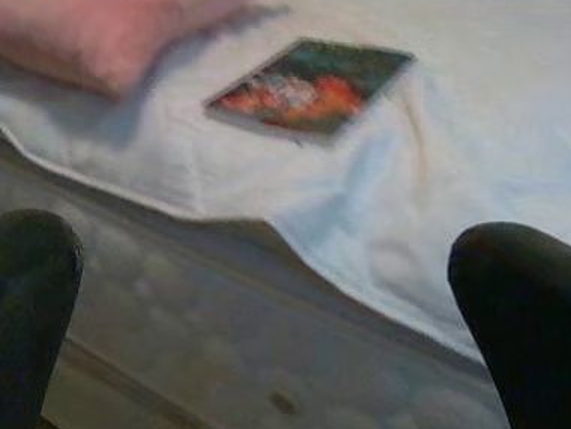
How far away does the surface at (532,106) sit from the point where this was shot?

592 millimeters

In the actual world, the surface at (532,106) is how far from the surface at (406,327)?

268 millimeters

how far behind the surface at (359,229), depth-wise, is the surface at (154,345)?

158 millimeters

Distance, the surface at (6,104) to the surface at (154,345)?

306 millimeters

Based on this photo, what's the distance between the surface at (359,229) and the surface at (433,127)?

137 millimeters

